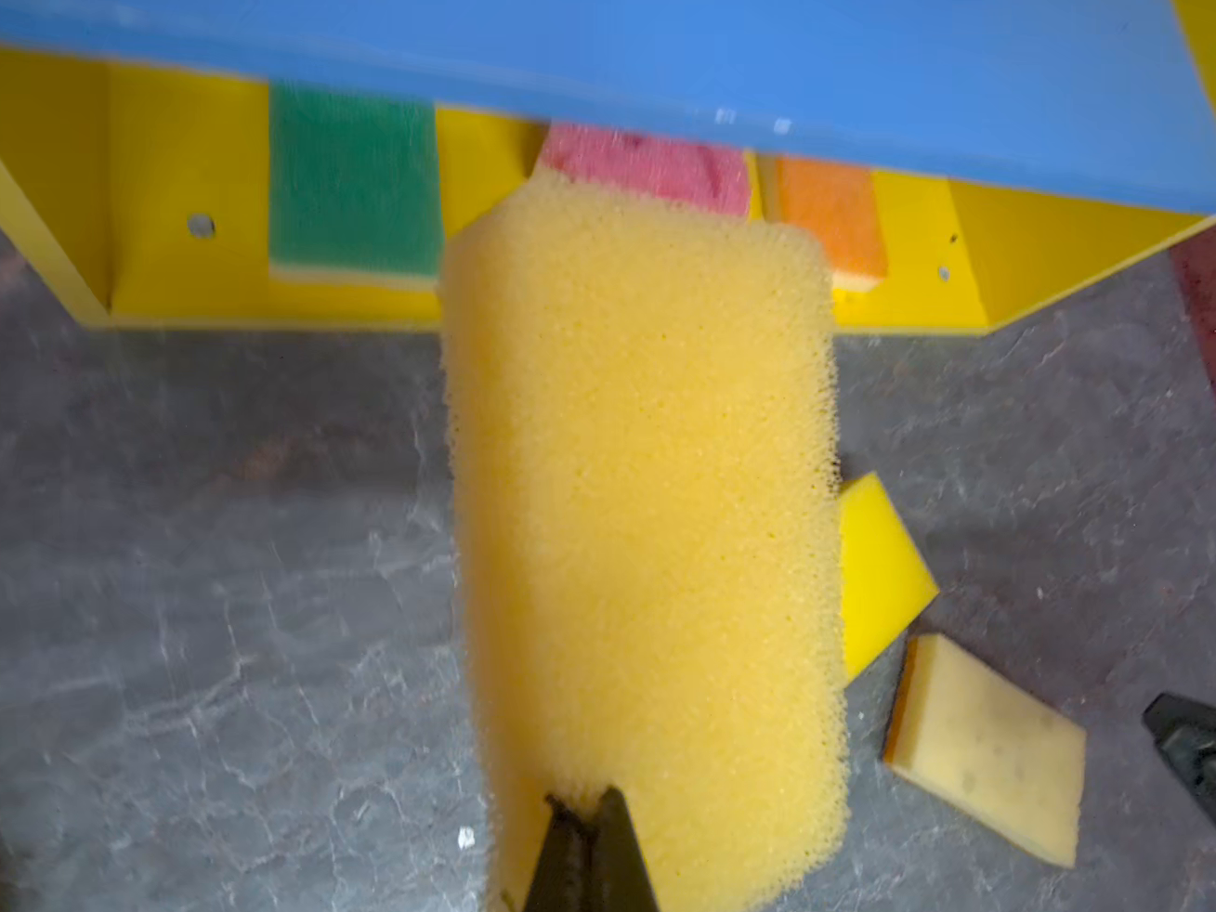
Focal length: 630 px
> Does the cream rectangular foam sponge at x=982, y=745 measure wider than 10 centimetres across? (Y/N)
N
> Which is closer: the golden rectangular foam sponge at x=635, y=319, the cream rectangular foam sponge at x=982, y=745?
the golden rectangular foam sponge
